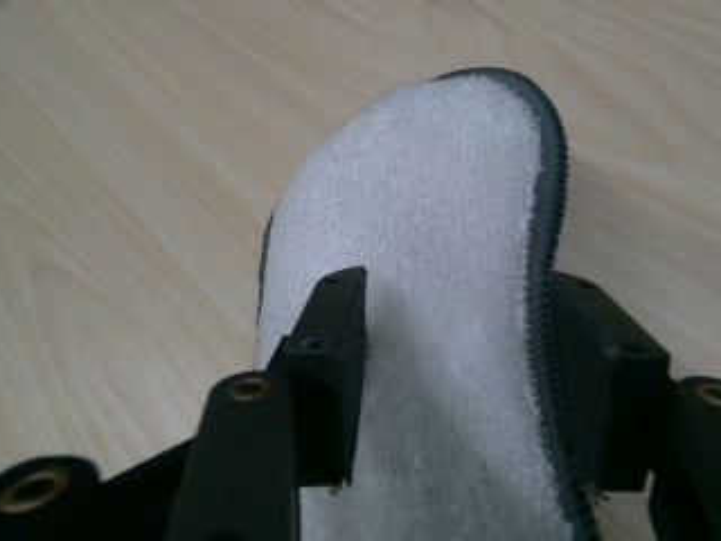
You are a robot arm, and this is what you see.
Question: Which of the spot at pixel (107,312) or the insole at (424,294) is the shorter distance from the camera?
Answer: The insole at (424,294).

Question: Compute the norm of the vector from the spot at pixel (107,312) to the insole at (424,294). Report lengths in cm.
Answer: About 12 centimetres.

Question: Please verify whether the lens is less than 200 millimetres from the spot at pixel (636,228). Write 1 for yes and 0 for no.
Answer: 1

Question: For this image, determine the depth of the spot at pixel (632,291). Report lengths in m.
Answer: About 0.13 metres.

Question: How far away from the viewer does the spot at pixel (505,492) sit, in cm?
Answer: About 8 centimetres.

